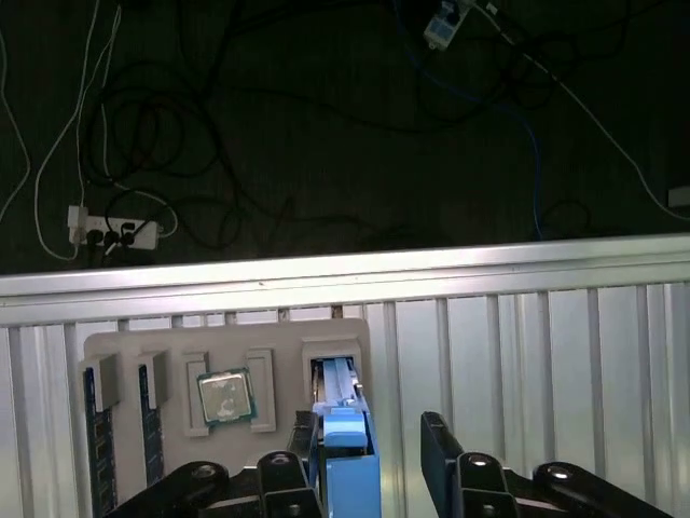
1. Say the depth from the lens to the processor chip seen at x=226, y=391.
30.0 centimeters
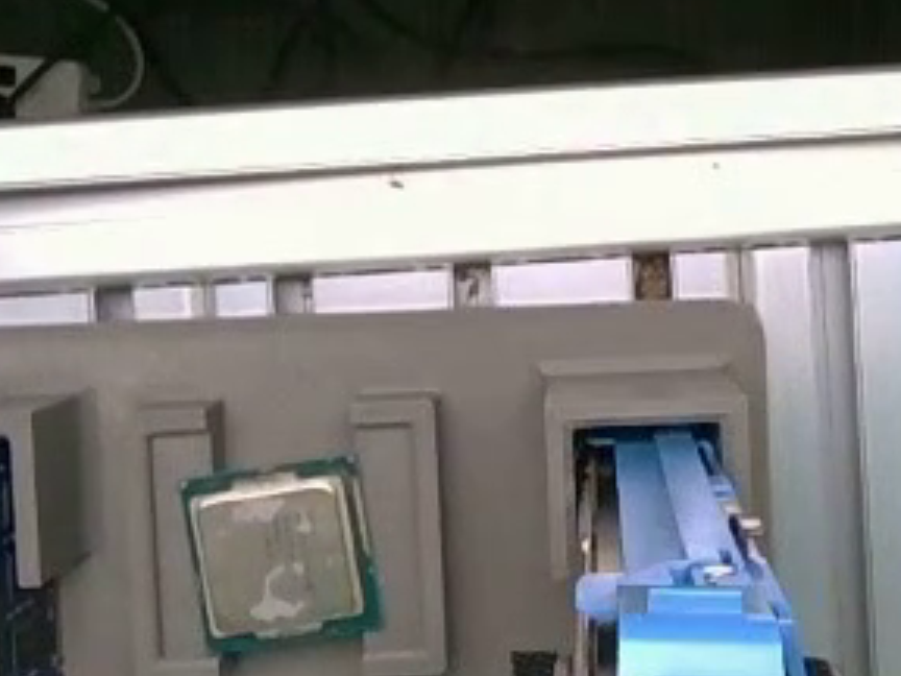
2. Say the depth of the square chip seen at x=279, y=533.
25.6 centimeters
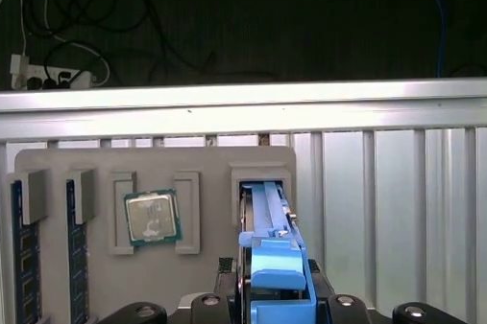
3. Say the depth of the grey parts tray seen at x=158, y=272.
28.1 centimeters
